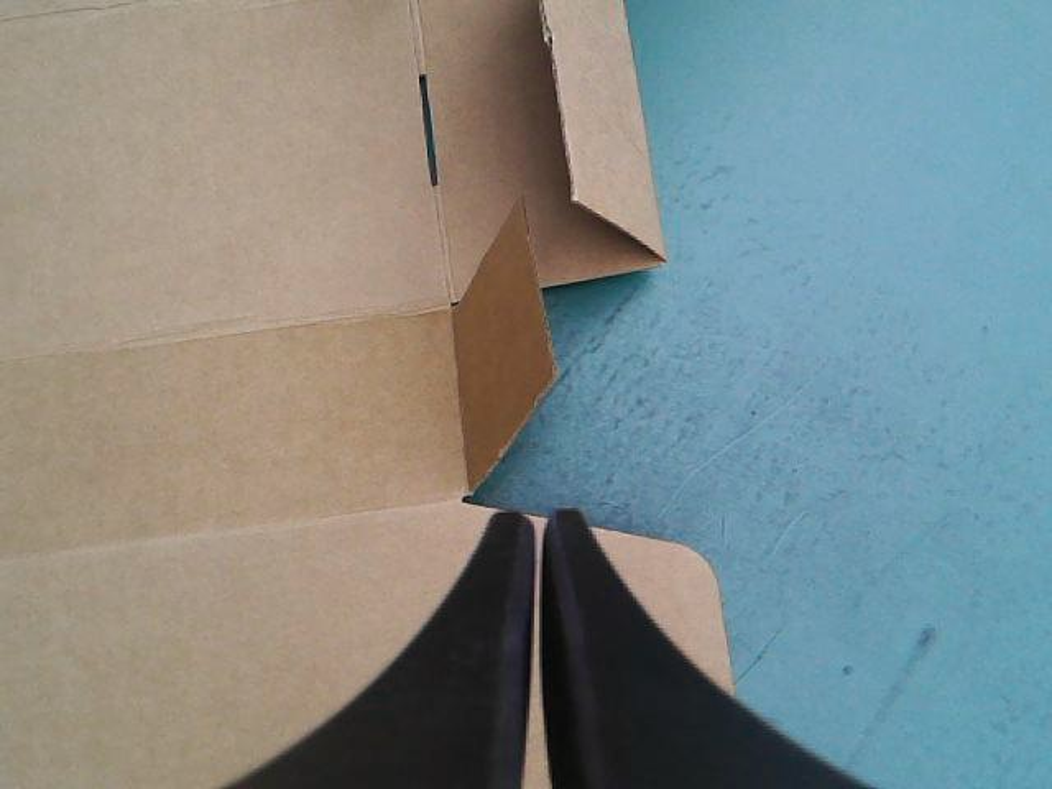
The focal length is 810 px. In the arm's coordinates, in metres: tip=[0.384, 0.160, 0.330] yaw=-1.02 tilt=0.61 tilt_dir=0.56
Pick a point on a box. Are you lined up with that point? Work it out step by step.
Box: at (275, 349)
Spot straight below the gripper: (524, 566)
Error right in the image ≈ -0.118 m
Error up in the image ≈ 0.095 m
Image right, in the arm's axes = (cos(yaw), sin(yaw)) = (cos(-1.02), sin(-1.02)) = (0.523, -0.852)
Image up, in the arm's axes = (-sin(yaw), cos(yaw)) = (0.852, 0.523)
Move = error right × image right + error up × image up = -0.118 × (0.523, -0.852) + 0.095 × (0.852, 0.523) = (0.019, 0.150) m
Target = tip + move = (0.384, 0.160) + (0.019, 0.150) = (0.403, 0.310) m
Distance to move = √(0.019² + 0.150²) = 0.151 m
Lined up (within 0.02 m)? 0.151 ≥ 0.02, so no
